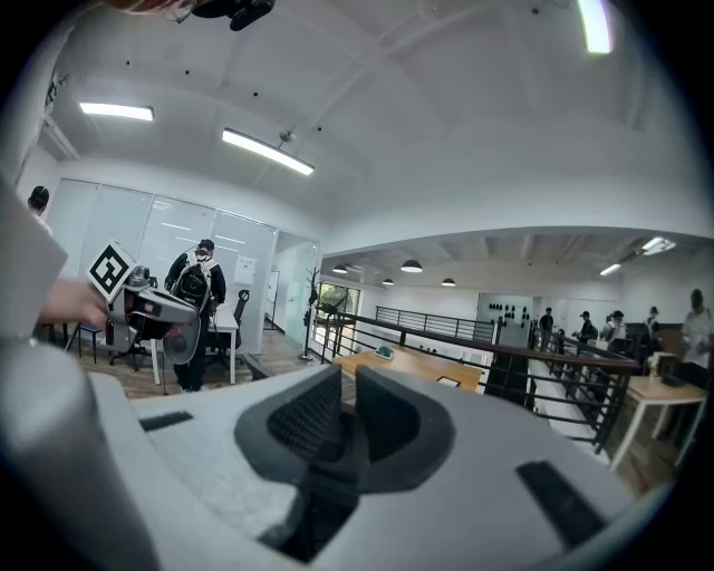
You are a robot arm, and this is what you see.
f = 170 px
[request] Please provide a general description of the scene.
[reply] The photo shows a bright indoor workspace with white walls, a white ceiling and elongated lights, seen through a wide-angle lens. Several people are present, one of whom stands near glass panels on the left with equipment on the back. Wooden-topped tables and dark railings occupy the middle and right, while gripper jaws appear in the foreground.
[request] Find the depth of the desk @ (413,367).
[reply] Roughly 4.3 ft
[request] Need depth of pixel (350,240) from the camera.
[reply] Roughly 9.7 ft
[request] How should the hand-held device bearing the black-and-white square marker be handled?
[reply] It should be held firmly by its body, keeping the marker clean and uncovered.
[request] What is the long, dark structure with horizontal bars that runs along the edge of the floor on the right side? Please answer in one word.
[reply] Railing
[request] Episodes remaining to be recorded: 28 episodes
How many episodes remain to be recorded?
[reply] 28 episodes
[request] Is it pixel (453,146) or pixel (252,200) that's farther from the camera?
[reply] Pixel (252,200)
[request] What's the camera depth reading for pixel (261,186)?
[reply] Roughly 8.1 ft
